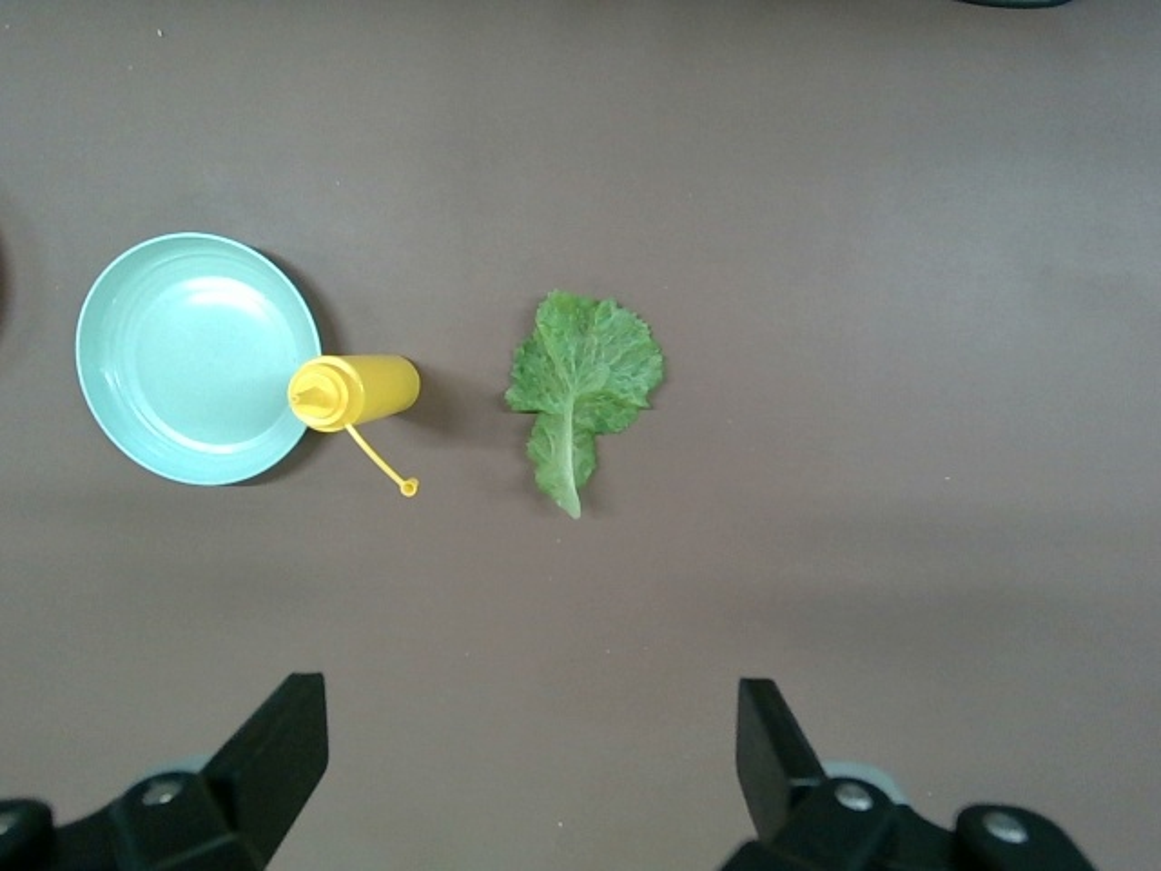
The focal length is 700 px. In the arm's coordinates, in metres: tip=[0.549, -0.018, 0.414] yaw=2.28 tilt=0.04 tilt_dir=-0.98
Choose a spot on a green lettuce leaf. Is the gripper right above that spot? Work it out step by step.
Green lettuce leaf: at (586, 371)
Where the gripper would land: (588, 457)
Offset right in the picture ≈ 0.001 m
Offset up in the picture ≈ 0.069 m
Picture right, in the arm's axes = (cos(yaw), sin(yaw)) = (cos(2.28), sin(2.28)) = (-0.651, 0.759)
Picture up, in the arm's axes = (-sin(yaw), cos(yaw)) = (-0.759, -0.651)
Move = offset right × picture right + offset up × picture up = 0.001 × (-0.651, 0.759) + 0.069 × (-0.759, -0.651) = (-0.053, -0.044) m
Goal = tip + move = (0.549, -0.018) + (-0.053, -0.044) = (0.496, -0.062) m
Distance to move = √((-0.053)² + (-0.044)²) = 0.069 m
Lined up (within 0.02 m)? 0.069 ≥ 0.02, so no
